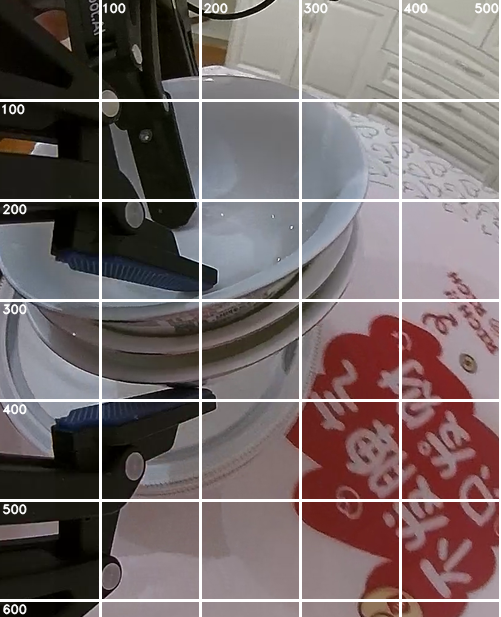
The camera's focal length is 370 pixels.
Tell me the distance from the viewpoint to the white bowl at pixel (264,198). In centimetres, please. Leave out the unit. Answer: 14.6
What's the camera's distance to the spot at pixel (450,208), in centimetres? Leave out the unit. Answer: 103.1
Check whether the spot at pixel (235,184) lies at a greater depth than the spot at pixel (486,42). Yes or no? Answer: no
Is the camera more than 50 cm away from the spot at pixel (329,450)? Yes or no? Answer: no
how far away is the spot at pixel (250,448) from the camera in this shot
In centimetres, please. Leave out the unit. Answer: 16.6
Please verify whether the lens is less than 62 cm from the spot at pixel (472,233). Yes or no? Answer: yes
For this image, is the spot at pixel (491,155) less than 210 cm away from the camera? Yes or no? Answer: yes
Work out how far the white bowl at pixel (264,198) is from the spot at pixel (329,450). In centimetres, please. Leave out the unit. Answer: 15.0
